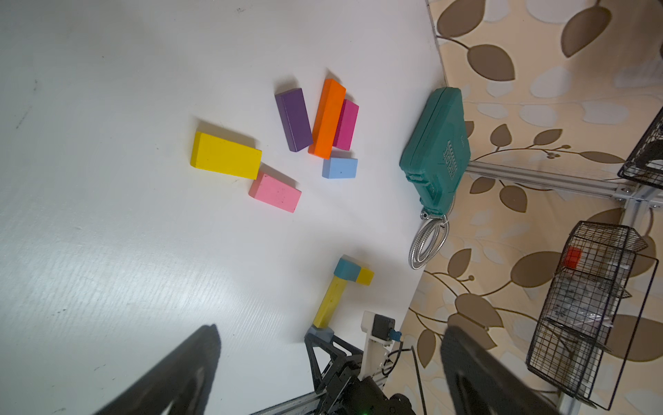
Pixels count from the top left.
Q1. is the camera less than 22 cm away from the long yellow bar at (329, 302)
(Y/N)
A1. N

Q2. Please tell me the depth of the small yellow block at (366, 277) as seen from the camera. A rough figure will do.
A2. 47 cm

Q3. Compute the norm of the vector from the long yellow bar at (329, 302) to the small yellow block at (366, 277). A rough figure will do.
A3. 10 cm

Q4. Please tell me the depth of the surface at (455, 217) as seen from the camera. A rough figure will do.
A4. 84 cm

Q5. how far past the surface at (543, 71) is the surface at (468, 74), depth-wise
A rough figure will do.
A5. 8 cm

